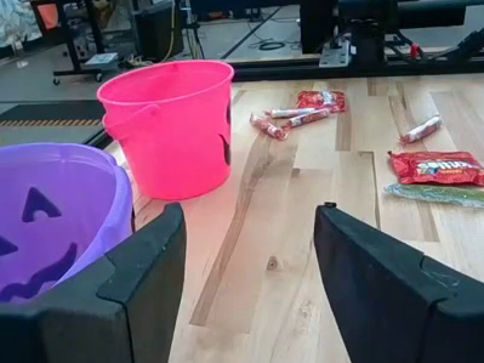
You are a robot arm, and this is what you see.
Ignoring the half of the frame that the pink bucket at (157, 119) is in, which half remains to look at, right or left? right
Pushing the pink bucket at (157, 119) from its right side in the image, would it travel toward the edge or the middle of the photo? the edge
If the robot turns its camera a little to the left, does the red candy packet at (445, 168) move toward the middle of the view? no
Would the pale stick candy at (474, 198) get closer to the centre if the camera's view shifted right? yes
